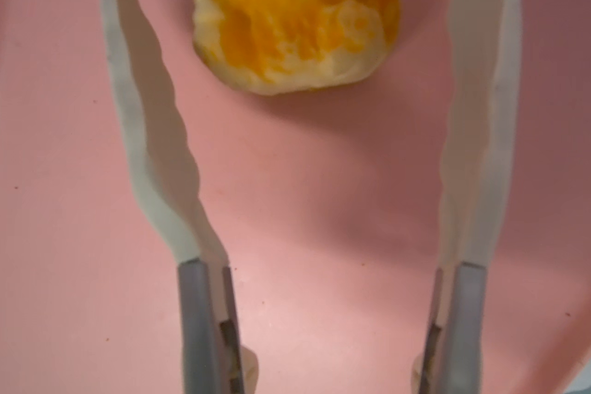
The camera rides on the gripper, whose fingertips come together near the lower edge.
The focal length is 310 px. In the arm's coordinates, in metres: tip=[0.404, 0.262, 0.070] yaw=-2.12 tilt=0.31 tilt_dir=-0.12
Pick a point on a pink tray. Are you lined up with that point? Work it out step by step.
Pink tray: at (47, 391)
Spot straight below the gripper: (339, 312)
Offset right in the image: about -0.160 m
Offset up in the image: about -0.055 m
Image right, in the arm's axes = (cos(yaw), sin(yaw)) = (cos(-2.12), sin(-2.12)) = (-0.522, -0.853)
Image up, in the arm's axes = (-sin(yaw), cos(yaw)) = (0.853, -0.522)
Move = offset right * image right + offset up * image up = -0.160 * (-0.522, -0.853) + (-0.055) * (0.853, -0.522) = (0.037, 0.165) m
Target = tip + move = (0.404, 0.262) + (0.037, 0.165) = (0.441, 0.427) m
Length of the move = sqrt(0.037^2 + 0.165^2) = 0.169 m
Lined up (within 0.02 m)? 0.169 >= 0.02, so no
